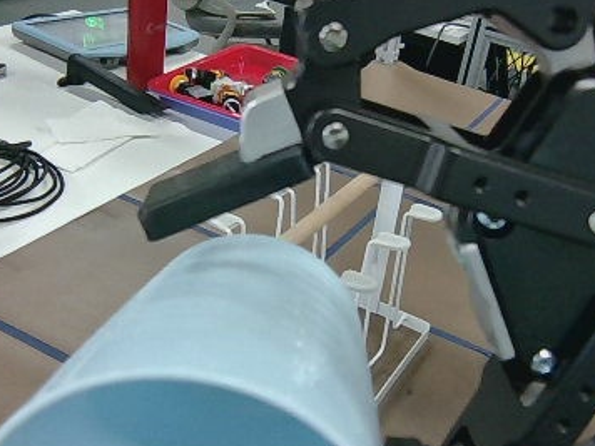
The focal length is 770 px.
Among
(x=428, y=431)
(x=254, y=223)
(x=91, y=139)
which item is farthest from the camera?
(x=91, y=139)

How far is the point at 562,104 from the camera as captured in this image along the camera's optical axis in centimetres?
15.5

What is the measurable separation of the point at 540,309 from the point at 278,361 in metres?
0.064

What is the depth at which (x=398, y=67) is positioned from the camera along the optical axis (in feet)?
4.538

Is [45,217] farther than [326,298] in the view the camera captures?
Yes

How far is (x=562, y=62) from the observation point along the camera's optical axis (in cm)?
15.6

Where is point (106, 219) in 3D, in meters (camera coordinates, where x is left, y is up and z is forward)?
(0.201, 0.004, 0.824)

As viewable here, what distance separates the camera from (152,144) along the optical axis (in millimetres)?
1166

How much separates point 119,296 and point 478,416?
0.567m

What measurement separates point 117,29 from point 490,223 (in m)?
1.423

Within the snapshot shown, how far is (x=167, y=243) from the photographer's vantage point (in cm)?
80.4

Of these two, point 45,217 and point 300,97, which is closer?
point 300,97

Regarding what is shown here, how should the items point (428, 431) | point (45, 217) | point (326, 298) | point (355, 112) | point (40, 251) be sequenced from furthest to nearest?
point (45, 217), point (40, 251), point (428, 431), point (326, 298), point (355, 112)

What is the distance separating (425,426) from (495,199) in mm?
507

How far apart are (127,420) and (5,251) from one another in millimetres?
767

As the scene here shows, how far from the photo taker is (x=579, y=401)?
6.67 inches

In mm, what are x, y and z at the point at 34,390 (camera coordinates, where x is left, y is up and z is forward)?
(202, -128, 607)

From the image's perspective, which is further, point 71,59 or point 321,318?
point 71,59

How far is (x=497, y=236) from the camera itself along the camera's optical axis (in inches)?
6.41

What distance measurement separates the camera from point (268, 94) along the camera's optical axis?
0.155 metres

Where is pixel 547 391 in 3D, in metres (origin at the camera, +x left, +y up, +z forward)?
(-0.056, -0.038, 0.171)

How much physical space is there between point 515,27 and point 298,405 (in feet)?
0.279

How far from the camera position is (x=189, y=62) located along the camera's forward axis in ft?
4.706
